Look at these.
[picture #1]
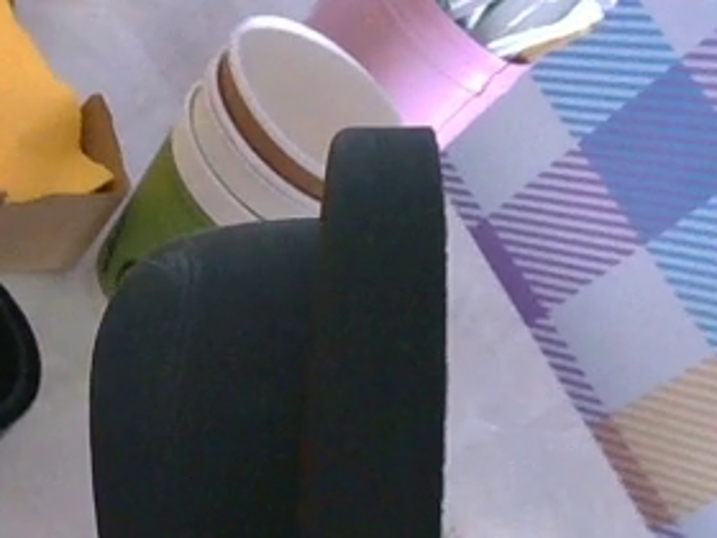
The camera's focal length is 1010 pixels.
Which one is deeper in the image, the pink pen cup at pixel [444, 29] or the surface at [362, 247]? The pink pen cup at pixel [444, 29].
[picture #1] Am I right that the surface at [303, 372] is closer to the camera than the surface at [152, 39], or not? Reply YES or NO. YES.
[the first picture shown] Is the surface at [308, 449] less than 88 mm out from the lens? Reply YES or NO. YES.
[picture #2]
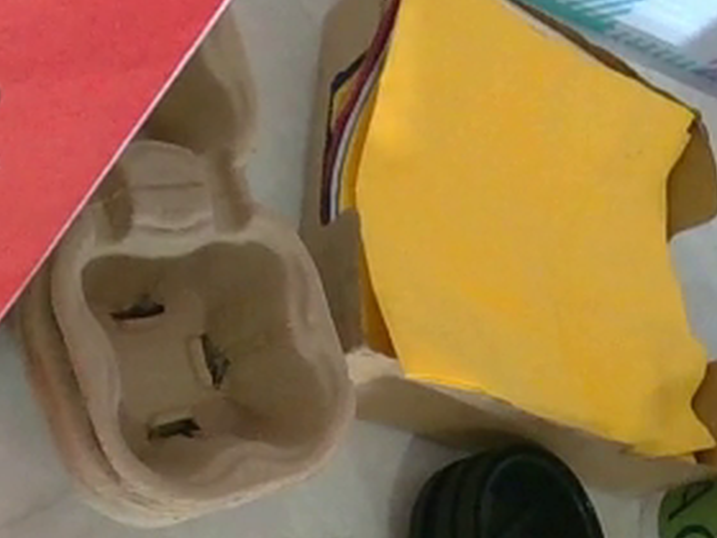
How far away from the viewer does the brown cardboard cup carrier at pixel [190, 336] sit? 372 mm.
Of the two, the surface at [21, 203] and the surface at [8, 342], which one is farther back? The surface at [8, 342].
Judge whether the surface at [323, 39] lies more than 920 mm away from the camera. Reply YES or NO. NO.
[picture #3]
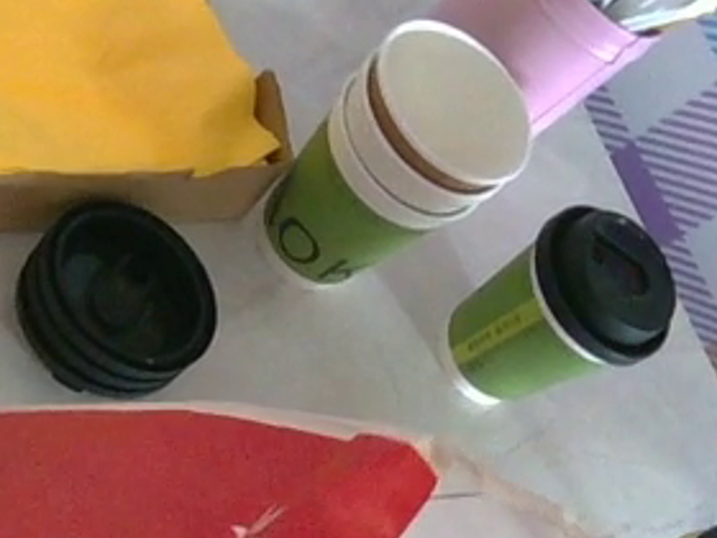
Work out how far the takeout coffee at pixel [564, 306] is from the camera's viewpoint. 521 mm.
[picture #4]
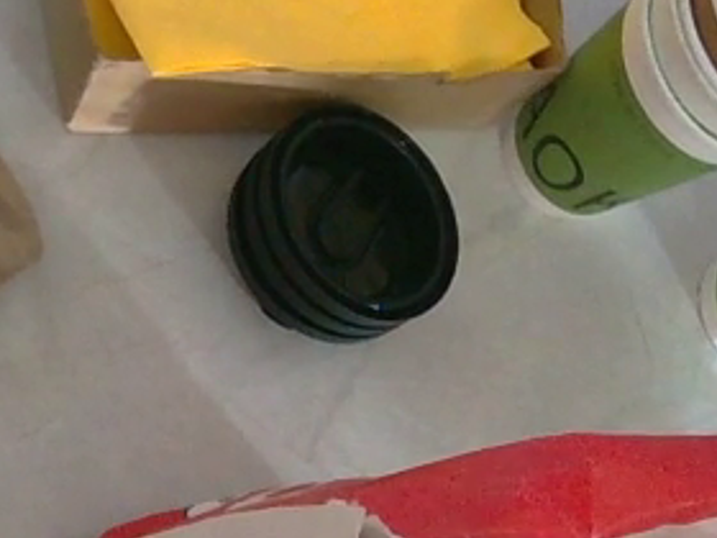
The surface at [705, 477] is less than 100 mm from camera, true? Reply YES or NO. NO.
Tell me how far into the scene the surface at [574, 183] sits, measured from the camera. 465 mm.
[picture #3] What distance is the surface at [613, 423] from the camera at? 673 mm.
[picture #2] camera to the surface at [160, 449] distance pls 337 mm.
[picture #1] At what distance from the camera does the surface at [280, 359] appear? 77 mm.
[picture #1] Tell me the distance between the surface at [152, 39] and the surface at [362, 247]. 572 mm.
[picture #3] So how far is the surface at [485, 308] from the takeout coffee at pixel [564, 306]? 61 mm.
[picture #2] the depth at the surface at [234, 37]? 384 mm.
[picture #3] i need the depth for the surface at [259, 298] 554 mm.
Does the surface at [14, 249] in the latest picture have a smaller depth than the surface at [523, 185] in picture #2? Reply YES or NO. YES.
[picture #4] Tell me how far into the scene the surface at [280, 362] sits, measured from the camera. 412 mm.
